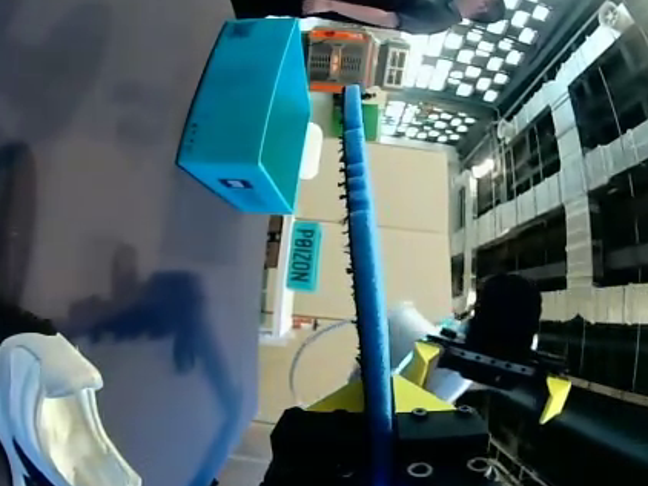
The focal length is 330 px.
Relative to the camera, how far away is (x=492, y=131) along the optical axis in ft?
21.609

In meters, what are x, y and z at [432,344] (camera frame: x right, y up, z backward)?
(0.083, -0.080, -0.236)

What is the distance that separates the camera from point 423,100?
6.515 m

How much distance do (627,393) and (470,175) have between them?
19.520 feet

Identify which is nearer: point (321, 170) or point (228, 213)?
point (228, 213)

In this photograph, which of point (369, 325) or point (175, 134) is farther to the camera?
point (175, 134)

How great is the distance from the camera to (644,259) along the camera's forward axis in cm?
269.6

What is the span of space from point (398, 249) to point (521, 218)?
4.201 metres

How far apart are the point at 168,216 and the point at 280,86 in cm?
44.0

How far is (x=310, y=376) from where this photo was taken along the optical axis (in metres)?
2.187

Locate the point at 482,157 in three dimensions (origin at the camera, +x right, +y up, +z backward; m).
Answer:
(3.730, 2.115, -6.914)

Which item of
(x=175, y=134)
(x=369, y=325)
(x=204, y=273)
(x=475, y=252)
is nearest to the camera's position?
(x=369, y=325)

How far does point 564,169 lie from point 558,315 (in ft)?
8.077

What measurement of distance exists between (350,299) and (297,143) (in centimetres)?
172.3

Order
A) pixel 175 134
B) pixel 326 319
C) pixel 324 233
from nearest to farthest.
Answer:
pixel 175 134, pixel 326 319, pixel 324 233

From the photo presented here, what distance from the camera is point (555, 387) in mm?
167

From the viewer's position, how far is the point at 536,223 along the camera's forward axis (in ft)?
16.485

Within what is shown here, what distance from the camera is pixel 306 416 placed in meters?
0.086

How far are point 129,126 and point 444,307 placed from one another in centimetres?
240.5

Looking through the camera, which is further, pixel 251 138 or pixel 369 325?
pixel 251 138

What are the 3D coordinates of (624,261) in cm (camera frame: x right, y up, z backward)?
(409.7, -22.6, -305.4)

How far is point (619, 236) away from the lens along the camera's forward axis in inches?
125.33

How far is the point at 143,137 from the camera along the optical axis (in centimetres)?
36.4
